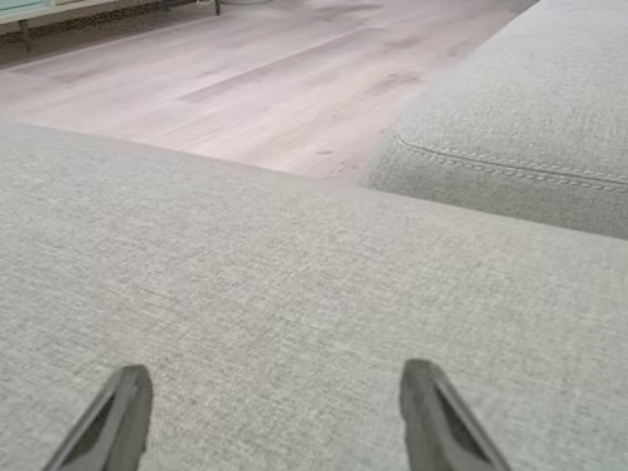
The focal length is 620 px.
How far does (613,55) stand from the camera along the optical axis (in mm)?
528

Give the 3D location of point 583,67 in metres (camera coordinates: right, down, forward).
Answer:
(0.203, -0.125, 0.505)

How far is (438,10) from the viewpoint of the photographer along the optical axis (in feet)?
9.773

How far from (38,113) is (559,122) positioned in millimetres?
1533

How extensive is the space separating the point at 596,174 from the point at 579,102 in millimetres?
75

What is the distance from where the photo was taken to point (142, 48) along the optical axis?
7.763ft

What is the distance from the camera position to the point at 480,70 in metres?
0.538

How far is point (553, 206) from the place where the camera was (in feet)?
1.317

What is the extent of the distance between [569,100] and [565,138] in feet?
0.152

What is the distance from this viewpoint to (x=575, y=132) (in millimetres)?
424

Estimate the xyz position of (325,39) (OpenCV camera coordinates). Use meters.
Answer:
(0.037, -0.720, 2.452)

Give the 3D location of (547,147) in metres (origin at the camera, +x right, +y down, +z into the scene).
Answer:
(0.148, -0.055, 0.419)

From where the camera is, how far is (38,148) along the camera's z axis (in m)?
0.319

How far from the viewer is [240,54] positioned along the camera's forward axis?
2.238 metres

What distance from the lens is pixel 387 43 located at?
239.6cm
